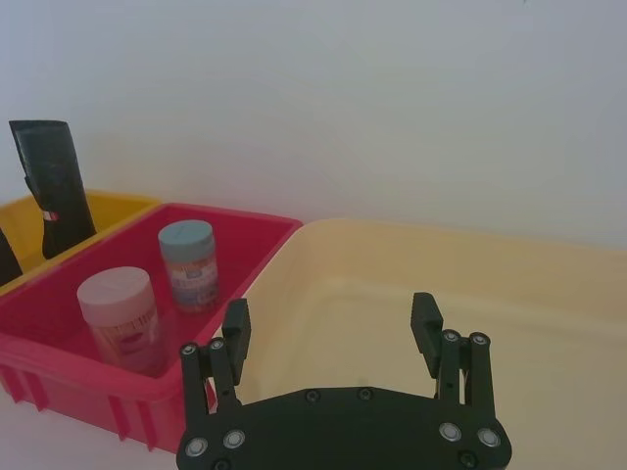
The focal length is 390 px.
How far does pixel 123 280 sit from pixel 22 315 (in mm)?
91

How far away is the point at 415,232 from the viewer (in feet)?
1.26

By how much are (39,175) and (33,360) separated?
23.0 cm

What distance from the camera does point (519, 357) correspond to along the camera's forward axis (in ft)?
1.09

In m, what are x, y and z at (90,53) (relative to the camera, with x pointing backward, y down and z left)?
(-0.452, -0.216, 0.267)

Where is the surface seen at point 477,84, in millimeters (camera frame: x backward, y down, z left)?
(-335, -132, -142)

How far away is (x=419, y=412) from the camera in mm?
108

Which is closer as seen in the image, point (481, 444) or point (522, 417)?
point (481, 444)

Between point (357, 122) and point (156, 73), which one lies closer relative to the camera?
point (357, 122)

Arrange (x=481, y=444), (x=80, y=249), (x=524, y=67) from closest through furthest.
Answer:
(x=481, y=444)
(x=524, y=67)
(x=80, y=249)

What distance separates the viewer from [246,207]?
484mm

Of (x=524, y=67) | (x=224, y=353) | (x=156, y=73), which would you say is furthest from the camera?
(x=156, y=73)

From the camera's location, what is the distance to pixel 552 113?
331 mm

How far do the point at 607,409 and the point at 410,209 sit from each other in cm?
23.8

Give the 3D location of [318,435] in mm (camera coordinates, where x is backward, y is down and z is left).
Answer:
(-104, 54, -1)

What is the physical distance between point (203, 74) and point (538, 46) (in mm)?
327

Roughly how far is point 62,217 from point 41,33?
237mm

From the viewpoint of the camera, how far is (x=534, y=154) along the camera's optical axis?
1.147 feet

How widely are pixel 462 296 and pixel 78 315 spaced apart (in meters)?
0.37

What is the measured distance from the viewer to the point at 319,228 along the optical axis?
397 mm

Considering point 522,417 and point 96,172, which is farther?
point 96,172

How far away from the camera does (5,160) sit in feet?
1.85

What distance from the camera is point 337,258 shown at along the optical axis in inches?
16.33
